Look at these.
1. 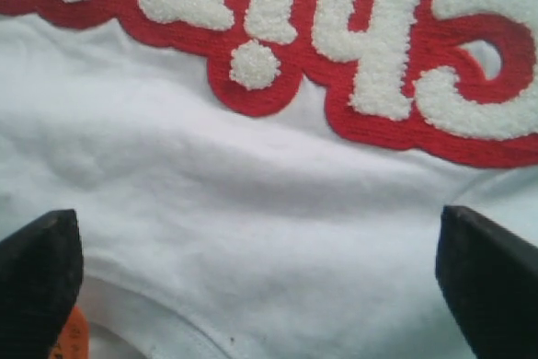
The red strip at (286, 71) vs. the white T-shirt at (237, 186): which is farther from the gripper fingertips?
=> red strip
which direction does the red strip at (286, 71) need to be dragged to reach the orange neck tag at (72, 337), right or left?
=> left
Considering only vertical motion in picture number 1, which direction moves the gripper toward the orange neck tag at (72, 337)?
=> down
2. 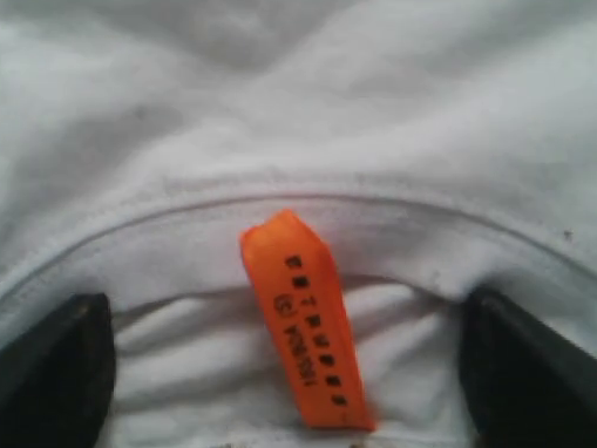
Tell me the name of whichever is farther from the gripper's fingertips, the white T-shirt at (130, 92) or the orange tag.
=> white T-shirt
